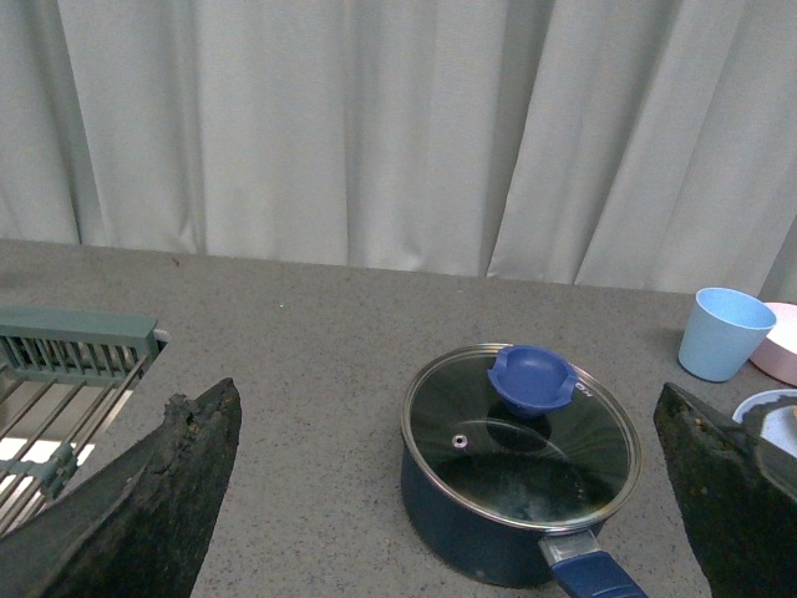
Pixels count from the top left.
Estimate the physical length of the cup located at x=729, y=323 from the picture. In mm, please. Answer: 104
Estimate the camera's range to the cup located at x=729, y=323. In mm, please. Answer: 502
